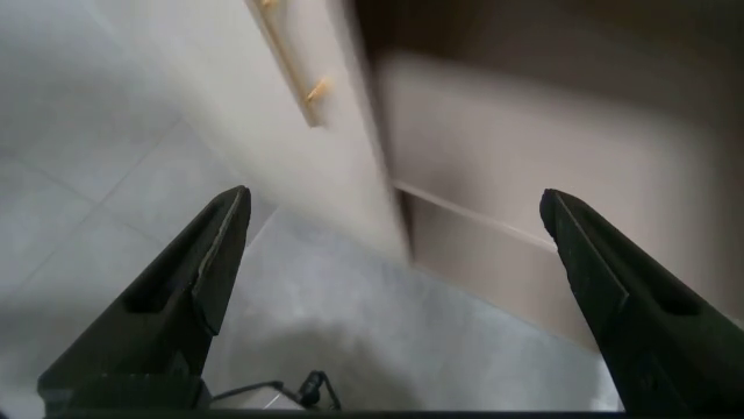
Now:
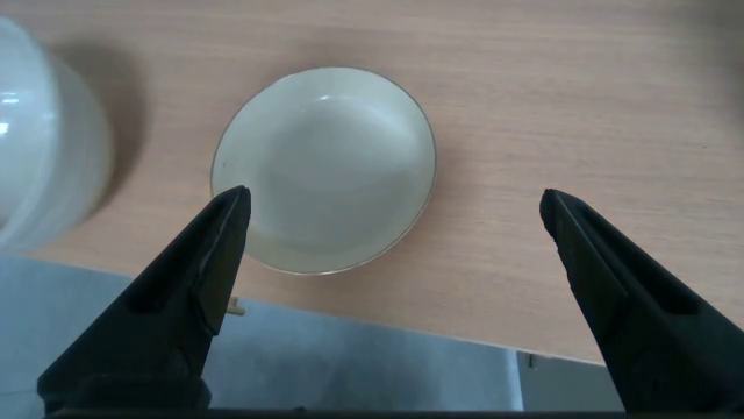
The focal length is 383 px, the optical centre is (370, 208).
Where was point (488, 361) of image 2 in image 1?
[568, 390]
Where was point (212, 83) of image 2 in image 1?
out of view
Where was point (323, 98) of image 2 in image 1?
out of view
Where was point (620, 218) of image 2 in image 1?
out of view
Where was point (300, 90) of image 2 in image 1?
out of view
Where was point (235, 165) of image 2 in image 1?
out of view
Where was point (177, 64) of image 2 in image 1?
out of view
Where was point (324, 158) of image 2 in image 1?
out of view
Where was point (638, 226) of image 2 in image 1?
out of view
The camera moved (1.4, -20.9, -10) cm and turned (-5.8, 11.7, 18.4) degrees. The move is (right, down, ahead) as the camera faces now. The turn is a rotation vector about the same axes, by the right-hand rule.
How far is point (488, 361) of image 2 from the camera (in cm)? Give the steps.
Match in image 1: (568, 390)
Lens distortion: small
Corrected for the turn = (568, 390) rotated by (5.8, -11.7, -18.4) degrees = (508, 281)
Parallax in y = 281 − 361 = -80 px
Pixels from centre = 281 − 208 = 73 px
Depth = (focal length × move down − pixels from centre × move ahead) ÷ parallax = (383 × (-20.9) − 73 × (-10)) ÷ (-80) = (-8004.7 − (-730)) ÷ (-80) = -7274.7 ÷ (-80) = 90.9 cm
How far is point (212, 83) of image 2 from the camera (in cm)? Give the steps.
Match in image 1: out of view, so can't triangulate
Depth by eye ≈ 30.0 cm
